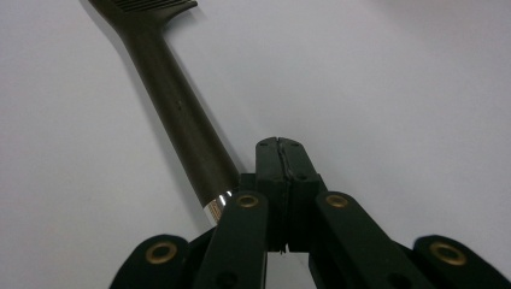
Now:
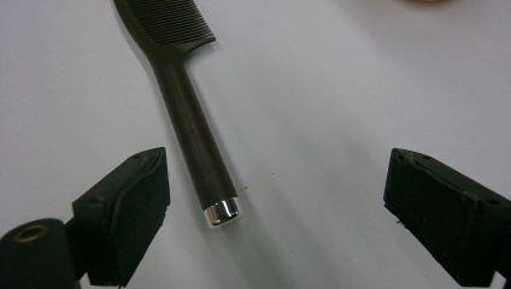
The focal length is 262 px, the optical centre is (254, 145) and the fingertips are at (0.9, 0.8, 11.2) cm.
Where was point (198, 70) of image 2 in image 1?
[179, 42]
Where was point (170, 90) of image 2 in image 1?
[144, 63]
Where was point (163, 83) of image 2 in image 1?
[135, 55]
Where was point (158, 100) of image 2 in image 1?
[132, 76]
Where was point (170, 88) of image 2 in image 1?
[144, 60]
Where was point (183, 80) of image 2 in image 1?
[163, 50]
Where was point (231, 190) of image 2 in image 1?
[236, 179]
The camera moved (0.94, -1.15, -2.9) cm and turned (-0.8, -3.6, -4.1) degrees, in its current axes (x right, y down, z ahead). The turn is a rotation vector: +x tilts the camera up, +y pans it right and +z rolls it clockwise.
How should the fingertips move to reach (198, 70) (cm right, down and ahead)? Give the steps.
In image 1: (179, 42)
Lens distortion: small
Corrected for the turn = (179, 42) rotated by (0.8, 3.6, 4.1) degrees = (204, 35)
Parallax in y = 35 - 70 = -35 px
Pixels from centre = 35 - 145 = -110 px
Depth = (focal length * move down - pixels from centre * move ahead) / parallax = (262 * (-1.15) - (-110) * (-2.9)) / (-35) = (-301.3 - 319) / (-35) = -620.3 / (-35) = 17.7 cm
Right of the camera = (x - centre x) * depth / focal length = (198 - 254) * 17.7 / 262 = -3.8 cm
Down from the camera = (y - centre y) * depth / focal length = (70 - 145) * 17.7 / 262 = -5.1 cm
Offset = (right, down, depth) - fingertips = (-3.8, -5.1, 17.7) - (0.9, 0.8, 11.2) = (-4.7, -5.9, 6.5) cm
If I closed now, would that point be between the fingertips? no
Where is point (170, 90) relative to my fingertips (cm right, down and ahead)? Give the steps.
In image 1: (144, 63)
Lens distortion: small
Corrected for the turn = (144, 63) rotated by (0.8, 3.6, 4.1) degrees = (169, 54)
Parallax in y = 54 - 90 = -36 px
Pixels from centre = 54 - 145 = -91 px
Depth = (focal length * move down - pixels from centre * move ahead) / parallax = (262 * (-1.15) - (-91) * (-2.9)) / (-36) = (-301.3 - 263.9) / (-36) = -565.2 / (-36) = 15.7 cm
Right of the camera = (x - centre x) * depth / focal length = (170 - 254) * 15.7 / 262 = -5.0 cm
Down from the camera = (y - centre y) * depth / focal length = (90 - 145) * 15.7 / 262 = -3.3 cm
Offset = (right, down, depth) - fingertips = (-5.0, -3.3, 15.7) - (0.9, 0.8, 11.2) = (-5.9, -4.1, 4.5) cm
If I closed now, would that point be between the fingertips? no
